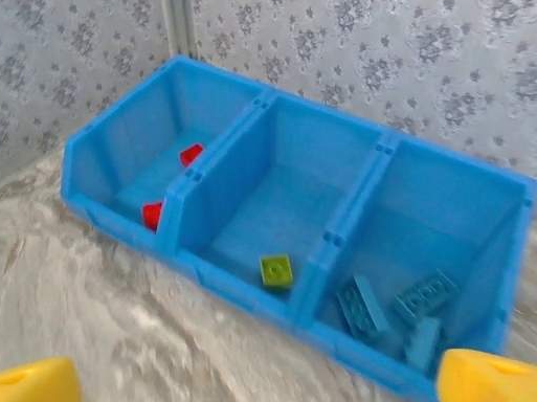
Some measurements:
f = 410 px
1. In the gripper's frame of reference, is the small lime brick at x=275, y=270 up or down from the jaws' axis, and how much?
Down 0.172 m
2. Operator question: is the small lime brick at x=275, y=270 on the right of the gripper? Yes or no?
Yes
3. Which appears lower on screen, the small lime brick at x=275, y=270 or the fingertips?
The fingertips
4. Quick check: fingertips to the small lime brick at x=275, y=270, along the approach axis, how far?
0.313 m
